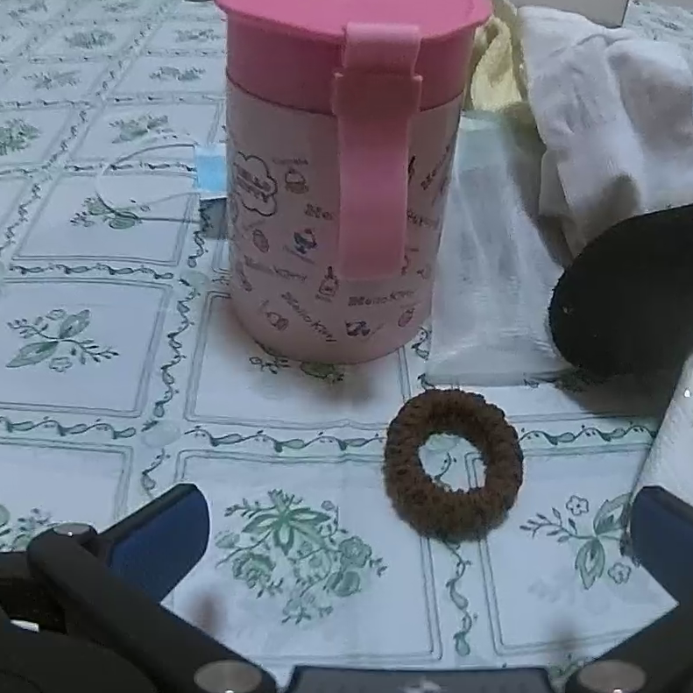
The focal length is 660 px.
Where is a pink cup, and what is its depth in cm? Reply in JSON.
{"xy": [348, 60], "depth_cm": 16.4}
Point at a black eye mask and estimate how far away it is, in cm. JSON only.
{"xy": [654, 286], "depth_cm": 23.7}
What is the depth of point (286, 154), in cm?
19.6
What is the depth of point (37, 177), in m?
0.310
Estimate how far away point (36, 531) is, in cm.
18.0
